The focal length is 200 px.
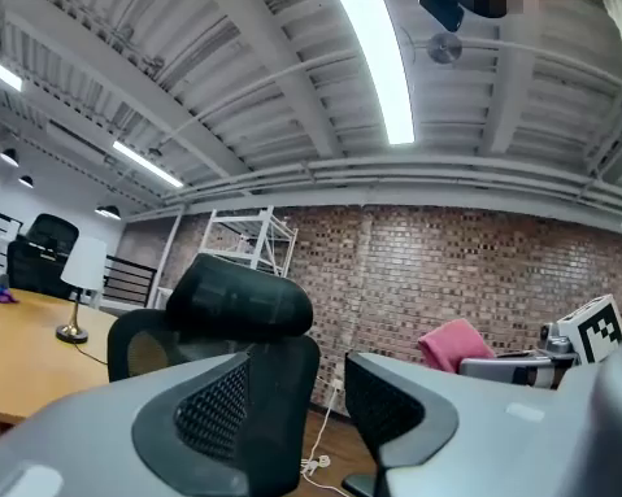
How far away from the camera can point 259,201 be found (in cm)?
301.8

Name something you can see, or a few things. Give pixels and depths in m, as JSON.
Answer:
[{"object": "cloth", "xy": [452, 344], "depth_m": 0.189}, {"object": "headrest", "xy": [238, 303], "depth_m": 0.397}]

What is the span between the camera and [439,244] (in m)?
1.79

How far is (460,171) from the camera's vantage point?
1536 mm

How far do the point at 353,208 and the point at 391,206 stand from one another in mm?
438

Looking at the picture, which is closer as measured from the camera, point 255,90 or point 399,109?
point 399,109

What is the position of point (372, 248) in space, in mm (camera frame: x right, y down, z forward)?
(652, -4, 2060)

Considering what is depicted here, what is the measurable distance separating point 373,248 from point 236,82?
2.23 metres

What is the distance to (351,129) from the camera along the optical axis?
196.3 centimetres

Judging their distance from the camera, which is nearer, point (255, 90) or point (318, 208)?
point (255, 90)

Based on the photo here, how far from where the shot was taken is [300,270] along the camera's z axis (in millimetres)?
2300

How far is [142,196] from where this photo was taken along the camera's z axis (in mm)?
3967

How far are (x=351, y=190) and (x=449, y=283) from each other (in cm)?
154.6

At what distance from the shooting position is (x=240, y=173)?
9.351 ft

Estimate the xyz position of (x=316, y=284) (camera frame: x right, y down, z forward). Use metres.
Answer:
(0.060, 0.405, 2.160)

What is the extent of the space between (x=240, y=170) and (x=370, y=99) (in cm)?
208.6

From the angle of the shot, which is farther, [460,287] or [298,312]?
[460,287]

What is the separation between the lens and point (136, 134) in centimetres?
228.7
